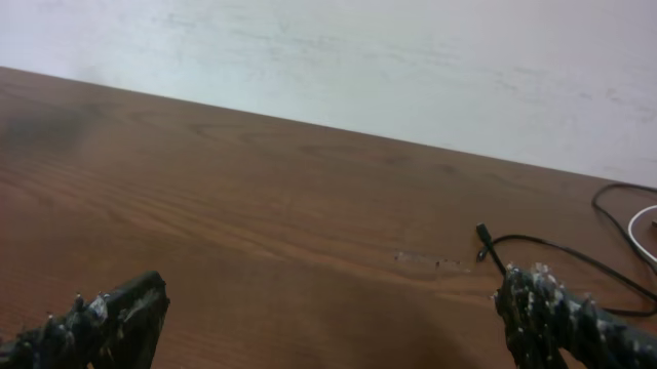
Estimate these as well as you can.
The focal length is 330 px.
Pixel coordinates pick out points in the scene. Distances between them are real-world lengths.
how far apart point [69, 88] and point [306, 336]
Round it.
0.69 meters
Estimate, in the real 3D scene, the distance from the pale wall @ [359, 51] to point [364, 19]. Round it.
0.05 meters
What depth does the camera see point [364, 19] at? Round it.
0.52 meters
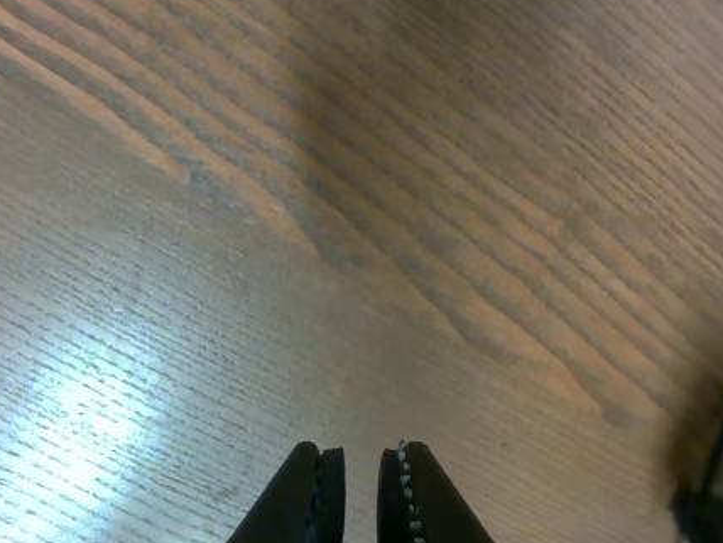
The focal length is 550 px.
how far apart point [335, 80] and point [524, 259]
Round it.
0.11 meters
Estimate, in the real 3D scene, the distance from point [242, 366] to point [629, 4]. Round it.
0.23 meters
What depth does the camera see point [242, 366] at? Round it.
0.23 meters
